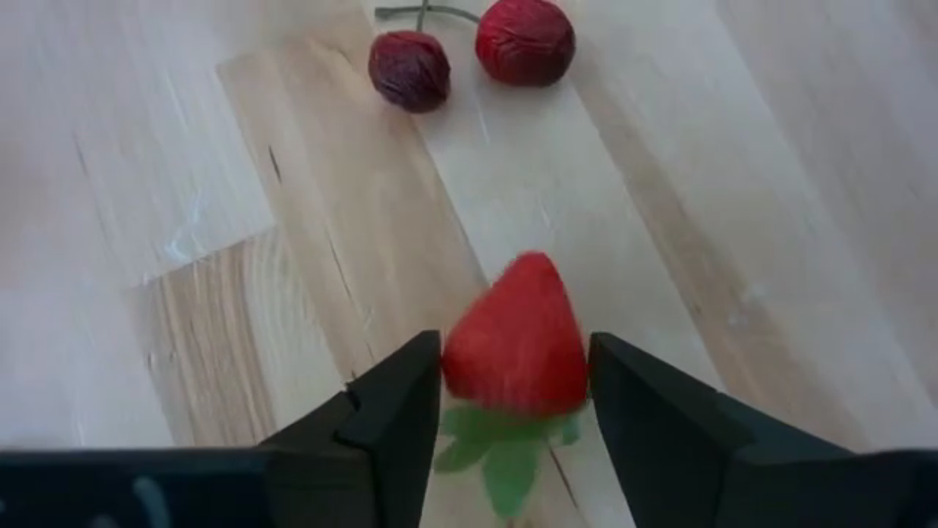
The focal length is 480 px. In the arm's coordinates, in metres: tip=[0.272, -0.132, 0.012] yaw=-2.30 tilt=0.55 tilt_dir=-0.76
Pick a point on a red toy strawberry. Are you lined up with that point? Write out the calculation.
Red toy strawberry: pixel (516, 349)
Where the gripper would land: (517, 351)
Offset right in the image ≈ -0.001 m
Offset up in the image ≈ 0.000 m
Image right, in the arm's axes = (cos(yaw), sin(yaw)) = (cos(-2.30), sin(-2.30)) = (-0.666, -0.746)
Image up, in the arm's axes = (-sin(yaw), cos(yaw)) = (0.746, -0.666)
Move = offset right × image right + offset up × image up = -0.001 × (-0.666, -0.746) + 0.000 × (0.746, -0.666) = (0.001, 0.001) m
Target = tip + move = (0.272, -0.132) + (0.001, 0.001) = (0.273, -0.131) m
Length of the move = √(0.001² + 0.001²) = 0.001 m
Lined up (within 0.02 m)? 0.001 < 0.02, so yes
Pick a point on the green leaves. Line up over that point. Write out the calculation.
Green leaves: pixel (506, 455)
Where the gripper would land: (517, 351)
Offset right in the image ≈ -0.002 m
Offset up in the image ≈ -0.025 m
Image right, in the arm's axes = (cos(yaw), sin(yaw)) = (cos(-2.30), sin(-2.30)) = (-0.666, -0.746)
Image up, in the arm's axes = (-sin(yaw), cos(yaw)) = (0.746, -0.666)
Move = offset right × image right + offset up × image up = -0.002 × (-0.666, -0.746) + (-0.025) × (0.746, -0.666) = (-0.017, 0.018) m
Target = tip + move = (0.272, -0.132) + (-0.017, 0.018) = (0.255, -0.114) m
Length of the move = √((-0.017)² + 0.018²) = 0.025 m
Already lined up (within 0.02 m)? 0.025 ≥ 0.02, so no
